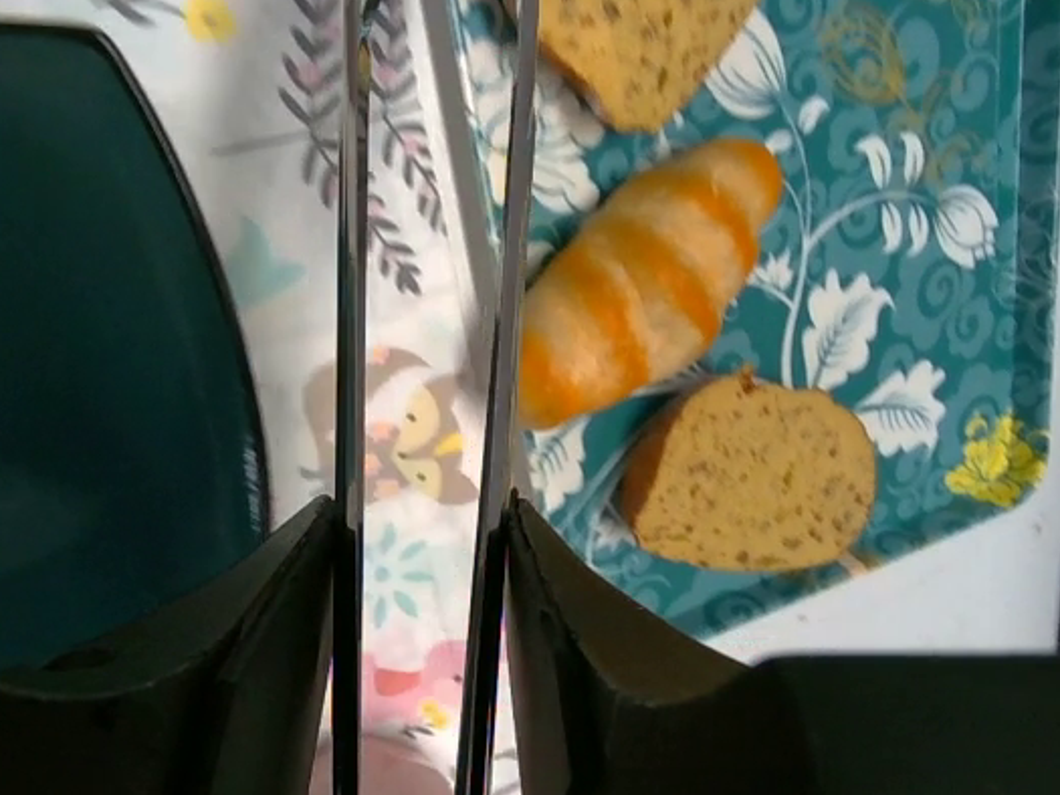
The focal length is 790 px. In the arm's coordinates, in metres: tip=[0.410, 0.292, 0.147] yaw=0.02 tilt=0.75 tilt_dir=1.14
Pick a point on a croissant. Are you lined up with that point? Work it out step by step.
Croissant: pixel (626, 303)
Spot straight below the gripper: (294, 396)
Gap right in the image ≈ 0.096 m
Gap up in the image ≈ 0.032 m
Image right, in the arm's axes = (cos(yaw), sin(yaw)) = (cos(0.02), sin(0.02)) = (1.000, 0.020)
Image up, in the arm's axes = (-sin(yaw), cos(yaw)) = (-0.020, 1.000)
Move = gap right * image right + gap up * image up = 0.096 * (1.000, 0.020) + 0.032 * (-0.020, 1.000) = (0.095, 0.034) m
Goal = tip + move = (0.410, 0.292) + (0.095, 0.034) = (0.505, 0.326) m
Length of the move = sqrt(0.095^2 + 0.034^2) = 0.101 m
Lined up (within 0.02 m)? 0.101 >= 0.02, so no
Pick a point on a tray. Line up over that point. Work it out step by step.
Tray: pixel (895, 65)
Spot straight below the gripper: (294, 396)
Gap right in the image ≈ 0.238 m
Gap up in the image ≈ 0.120 m
Image right, in the arm's axes = (cos(yaw), sin(yaw)) = (cos(0.02), sin(0.02)) = (1.000, 0.020)
Image up, in the arm's axes = (-sin(yaw), cos(yaw)) = (-0.020, 1.000)
Move = gap right * image right + gap up * image up = 0.238 * (1.000, 0.020) + 0.120 * (-0.020, 1.000) = (0.236, 0.125) m
Goal = tip + move = (0.410, 0.292) + (0.236, 0.125) = (0.646, 0.417) m
Length of the move = sqrt(0.236^2 + 0.125^2) = 0.267 m
Lined up to begin with (within 0.02 m)? 0.267 >= 0.02, so no
